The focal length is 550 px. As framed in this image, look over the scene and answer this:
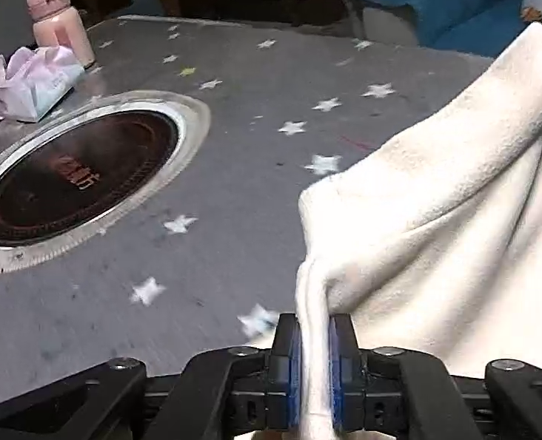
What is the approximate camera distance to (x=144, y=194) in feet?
1.517

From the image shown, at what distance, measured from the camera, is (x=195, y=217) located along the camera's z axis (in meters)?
0.413

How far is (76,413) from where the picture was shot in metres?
0.079

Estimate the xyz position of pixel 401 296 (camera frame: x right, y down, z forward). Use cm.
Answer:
(3.7, 2.2, 15.4)

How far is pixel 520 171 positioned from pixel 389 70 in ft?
1.291

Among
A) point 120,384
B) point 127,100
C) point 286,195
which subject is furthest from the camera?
point 127,100

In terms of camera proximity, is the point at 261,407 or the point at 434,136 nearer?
the point at 261,407

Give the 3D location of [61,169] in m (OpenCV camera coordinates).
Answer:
(-0.227, -0.052, 0.562)

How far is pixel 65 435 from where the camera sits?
0.232 feet

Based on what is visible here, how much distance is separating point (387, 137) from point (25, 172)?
15.80 inches

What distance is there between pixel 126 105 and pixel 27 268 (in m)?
0.295

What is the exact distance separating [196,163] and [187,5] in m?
3.184

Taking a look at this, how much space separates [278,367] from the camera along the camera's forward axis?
0.109m

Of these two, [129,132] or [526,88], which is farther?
[129,132]

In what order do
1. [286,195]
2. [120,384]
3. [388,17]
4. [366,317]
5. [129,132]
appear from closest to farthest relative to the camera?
[120,384], [366,317], [286,195], [129,132], [388,17]

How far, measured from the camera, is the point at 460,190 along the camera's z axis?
153 mm

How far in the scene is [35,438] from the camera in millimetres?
68

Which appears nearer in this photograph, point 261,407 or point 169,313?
point 261,407

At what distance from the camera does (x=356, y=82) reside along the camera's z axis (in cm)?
52.9

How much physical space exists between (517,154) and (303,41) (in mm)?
539

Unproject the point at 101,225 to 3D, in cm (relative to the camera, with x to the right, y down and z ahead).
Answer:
(-14.2, 0.6, 44.5)

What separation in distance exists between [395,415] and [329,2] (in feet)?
9.011

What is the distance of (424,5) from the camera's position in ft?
4.000
